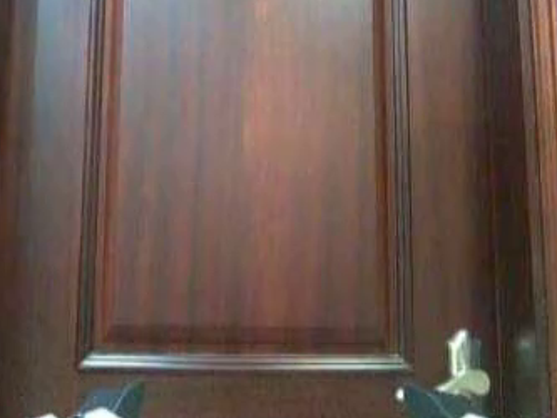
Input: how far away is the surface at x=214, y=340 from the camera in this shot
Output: Around 71.7cm.
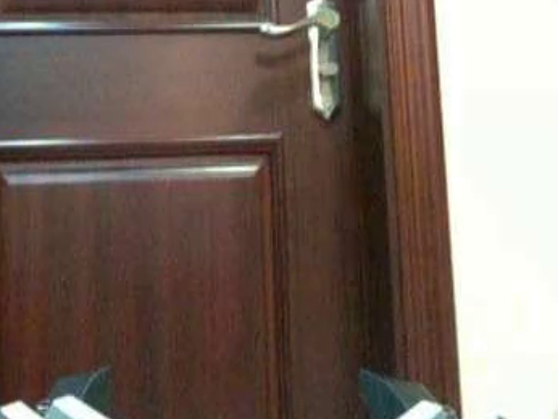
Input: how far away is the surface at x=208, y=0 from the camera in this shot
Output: Around 79.7cm.
